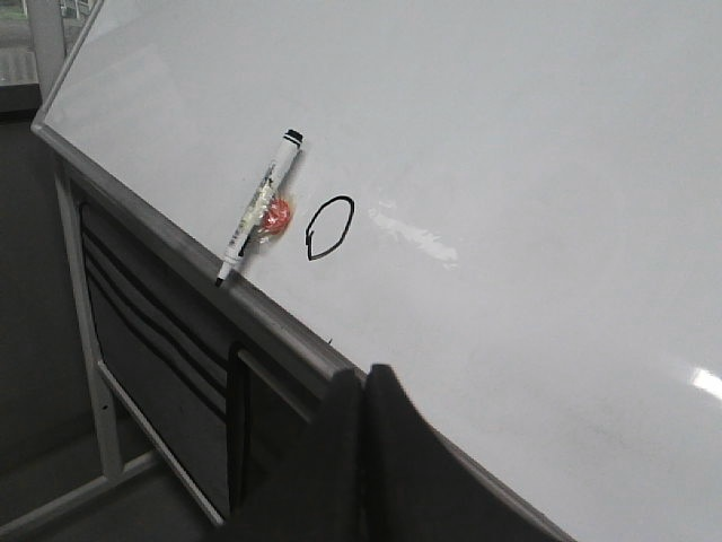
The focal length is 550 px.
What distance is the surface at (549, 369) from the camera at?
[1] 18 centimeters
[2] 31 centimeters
2
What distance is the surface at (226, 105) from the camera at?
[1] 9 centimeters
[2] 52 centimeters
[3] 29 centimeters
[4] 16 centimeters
2
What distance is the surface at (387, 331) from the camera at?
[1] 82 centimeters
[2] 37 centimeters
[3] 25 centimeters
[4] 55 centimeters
2
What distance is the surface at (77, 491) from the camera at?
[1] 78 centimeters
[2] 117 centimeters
2
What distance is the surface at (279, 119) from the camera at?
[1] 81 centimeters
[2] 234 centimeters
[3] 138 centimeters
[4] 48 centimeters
4
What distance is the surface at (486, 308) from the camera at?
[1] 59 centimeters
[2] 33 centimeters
2
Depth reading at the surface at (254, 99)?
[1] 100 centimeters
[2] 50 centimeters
2
